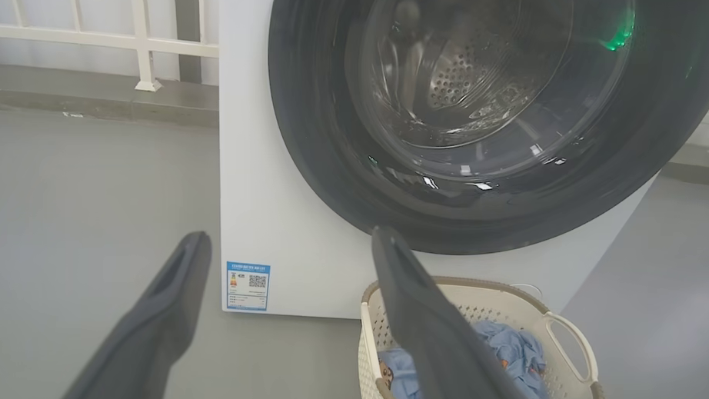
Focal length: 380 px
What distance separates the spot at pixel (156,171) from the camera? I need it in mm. Approximately 973 mm
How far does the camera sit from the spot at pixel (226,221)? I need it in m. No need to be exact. Approximately 0.51 m
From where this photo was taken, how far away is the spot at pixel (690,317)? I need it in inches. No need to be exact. Approximately 35 in
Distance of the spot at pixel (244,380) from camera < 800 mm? Yes
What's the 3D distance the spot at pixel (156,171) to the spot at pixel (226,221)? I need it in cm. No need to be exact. Approximately 59 cm
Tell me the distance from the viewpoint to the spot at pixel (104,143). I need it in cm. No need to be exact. Approximately 105 cm
